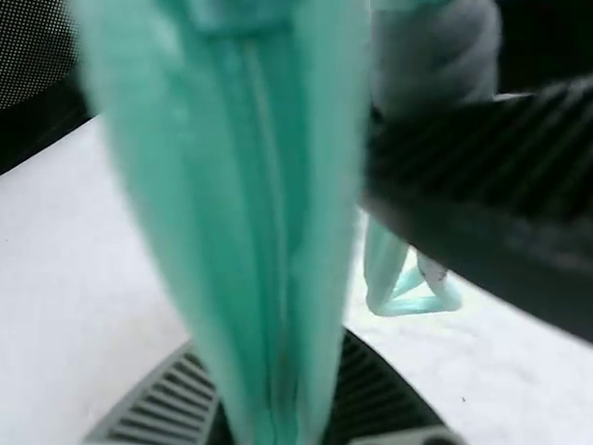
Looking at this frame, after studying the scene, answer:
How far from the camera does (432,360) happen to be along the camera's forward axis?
0.633ft

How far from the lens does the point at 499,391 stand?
0.599 ft

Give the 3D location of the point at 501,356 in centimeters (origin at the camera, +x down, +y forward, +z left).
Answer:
(5.7, 18.9, -8.7)

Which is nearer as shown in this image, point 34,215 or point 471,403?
point 471,403

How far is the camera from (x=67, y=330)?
0.742 ft

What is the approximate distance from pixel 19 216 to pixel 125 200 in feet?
0.232

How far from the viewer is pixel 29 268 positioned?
25.0 centimetres

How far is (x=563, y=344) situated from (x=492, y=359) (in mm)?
31

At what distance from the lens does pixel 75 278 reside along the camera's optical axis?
0.242 metres

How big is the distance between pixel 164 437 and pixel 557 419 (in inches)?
6.47

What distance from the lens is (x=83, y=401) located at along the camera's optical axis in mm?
206

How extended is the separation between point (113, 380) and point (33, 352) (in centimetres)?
5.0

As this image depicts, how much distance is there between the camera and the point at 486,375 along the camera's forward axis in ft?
0.612

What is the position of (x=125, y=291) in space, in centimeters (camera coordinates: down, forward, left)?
(3.7, 23.2, 9.1)

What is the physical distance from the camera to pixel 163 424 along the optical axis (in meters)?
0.080

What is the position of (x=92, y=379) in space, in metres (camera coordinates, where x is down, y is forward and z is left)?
(0.076, 0.210, 0.099)

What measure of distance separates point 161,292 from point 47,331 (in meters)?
0.063

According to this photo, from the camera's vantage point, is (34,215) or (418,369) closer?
(418,369)

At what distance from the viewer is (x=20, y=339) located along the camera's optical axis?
0.228m

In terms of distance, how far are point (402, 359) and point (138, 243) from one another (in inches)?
6.08
